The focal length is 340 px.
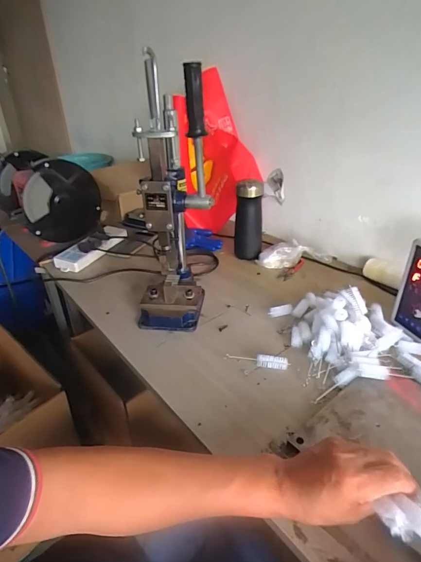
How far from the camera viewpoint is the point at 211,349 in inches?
24.56

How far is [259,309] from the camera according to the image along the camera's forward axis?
73.8 centimetres

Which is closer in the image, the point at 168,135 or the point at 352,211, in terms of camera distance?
the point at 168,135

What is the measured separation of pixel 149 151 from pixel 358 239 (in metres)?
0.589

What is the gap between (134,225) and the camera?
1165mm

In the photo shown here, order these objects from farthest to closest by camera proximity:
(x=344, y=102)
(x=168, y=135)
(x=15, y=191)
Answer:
(x=15, y=191) > (x=344, y=102) > (x=168, y=135)

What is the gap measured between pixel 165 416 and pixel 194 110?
0.653m

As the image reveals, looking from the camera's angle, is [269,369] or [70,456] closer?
[70,456]

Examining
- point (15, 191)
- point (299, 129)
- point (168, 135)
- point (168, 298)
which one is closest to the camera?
point (168, 135)

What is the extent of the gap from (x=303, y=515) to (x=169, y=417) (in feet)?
1.640

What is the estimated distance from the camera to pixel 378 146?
76.4 cm

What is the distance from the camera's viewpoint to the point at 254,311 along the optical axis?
2.408 feet

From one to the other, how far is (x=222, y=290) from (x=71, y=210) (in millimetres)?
522

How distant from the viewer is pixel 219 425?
19.25 inches

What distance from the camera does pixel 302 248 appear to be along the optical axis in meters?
0.909

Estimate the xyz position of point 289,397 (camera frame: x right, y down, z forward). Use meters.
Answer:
(0.122, 0.178, 0.528)

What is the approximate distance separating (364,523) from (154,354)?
389 millimetres

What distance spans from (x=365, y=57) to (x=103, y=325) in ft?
2.357

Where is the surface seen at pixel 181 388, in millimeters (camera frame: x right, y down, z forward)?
(-46, 169, 544)

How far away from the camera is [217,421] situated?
0.497m

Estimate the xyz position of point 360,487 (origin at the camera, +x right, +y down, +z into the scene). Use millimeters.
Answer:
(142, 195, 326)

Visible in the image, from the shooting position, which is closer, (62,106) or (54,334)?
(54,334)

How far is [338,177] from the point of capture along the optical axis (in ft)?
2.850
